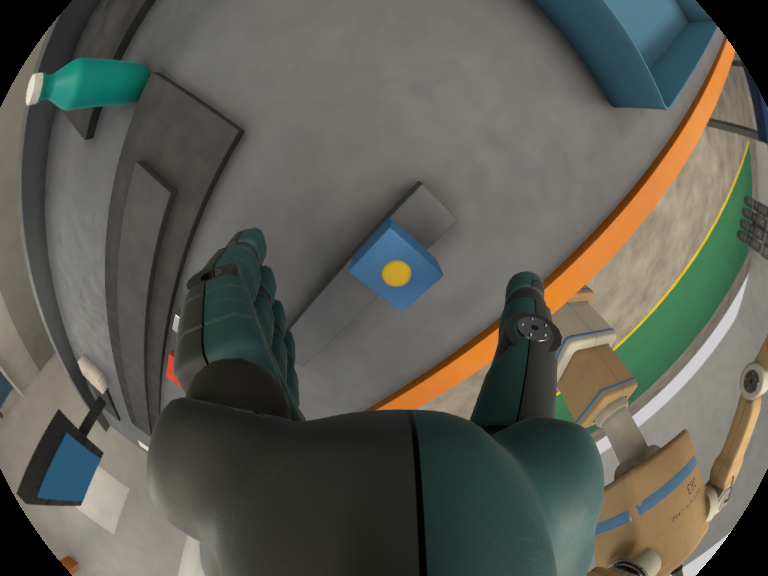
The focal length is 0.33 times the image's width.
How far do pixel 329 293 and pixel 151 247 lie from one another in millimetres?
255

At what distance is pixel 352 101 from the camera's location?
0.195 meters

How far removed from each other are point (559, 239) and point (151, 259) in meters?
0.532

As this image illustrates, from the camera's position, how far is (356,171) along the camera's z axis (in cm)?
23.1

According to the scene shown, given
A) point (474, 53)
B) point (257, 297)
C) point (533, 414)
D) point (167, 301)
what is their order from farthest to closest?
point (167, 301)
point (474, 53)
point (257, 297)
point (533, 414)

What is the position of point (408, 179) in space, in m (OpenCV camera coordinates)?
(0.024, -0.107, 0.235)

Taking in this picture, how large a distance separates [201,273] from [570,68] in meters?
0.377

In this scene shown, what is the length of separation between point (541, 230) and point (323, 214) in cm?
24.9

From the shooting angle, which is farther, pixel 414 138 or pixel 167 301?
pixel 167 301

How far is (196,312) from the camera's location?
0.207 ft

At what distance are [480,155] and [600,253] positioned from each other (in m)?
0.213

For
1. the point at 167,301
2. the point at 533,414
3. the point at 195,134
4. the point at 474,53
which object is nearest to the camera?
the point at 533,414

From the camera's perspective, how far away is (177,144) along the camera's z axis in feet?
0.614

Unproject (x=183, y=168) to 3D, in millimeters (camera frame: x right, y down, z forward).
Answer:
(-225, -134, 203)

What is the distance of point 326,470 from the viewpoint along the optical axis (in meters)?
0.024

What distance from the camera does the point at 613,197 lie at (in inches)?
8.90

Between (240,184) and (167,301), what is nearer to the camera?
(240,184)

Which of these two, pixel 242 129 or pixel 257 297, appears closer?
pixel 257 297

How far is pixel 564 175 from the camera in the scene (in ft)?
0.726

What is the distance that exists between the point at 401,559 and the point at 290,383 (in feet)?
0.497

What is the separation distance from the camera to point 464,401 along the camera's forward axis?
6.124 ft

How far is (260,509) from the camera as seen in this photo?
20 millimetres

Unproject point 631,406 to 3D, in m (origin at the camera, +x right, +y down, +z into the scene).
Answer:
(4.085, 1.956, 2.463)
